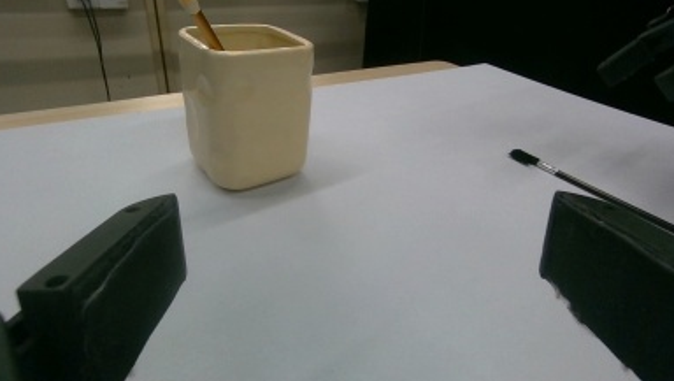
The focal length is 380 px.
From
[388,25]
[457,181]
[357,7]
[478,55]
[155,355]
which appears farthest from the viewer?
[357,7]

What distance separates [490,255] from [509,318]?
0.177 ft

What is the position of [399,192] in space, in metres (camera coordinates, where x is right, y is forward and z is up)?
(0.053, 0.326, -0.001)

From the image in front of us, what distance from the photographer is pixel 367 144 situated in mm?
394

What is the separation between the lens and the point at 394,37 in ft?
4.962

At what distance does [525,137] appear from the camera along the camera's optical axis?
0.447 metres

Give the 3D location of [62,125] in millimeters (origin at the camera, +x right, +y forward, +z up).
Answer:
(-271, 363, 64)

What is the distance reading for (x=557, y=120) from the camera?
1.657 feet

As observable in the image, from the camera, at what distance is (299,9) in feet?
5.386

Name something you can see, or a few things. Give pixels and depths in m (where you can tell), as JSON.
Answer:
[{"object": "cup", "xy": [246, 104], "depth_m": 0.257}, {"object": "black brush", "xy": [587, 186]}]

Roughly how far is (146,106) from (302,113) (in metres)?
0.281

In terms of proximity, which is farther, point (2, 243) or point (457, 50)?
point (457, 50)

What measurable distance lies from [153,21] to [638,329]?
1.543 m

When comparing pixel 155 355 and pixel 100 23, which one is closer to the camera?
pixel 155 355

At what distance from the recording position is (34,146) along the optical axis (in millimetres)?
328

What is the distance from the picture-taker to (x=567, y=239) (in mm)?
82

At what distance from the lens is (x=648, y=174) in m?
0.400

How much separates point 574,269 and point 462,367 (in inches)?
5.46
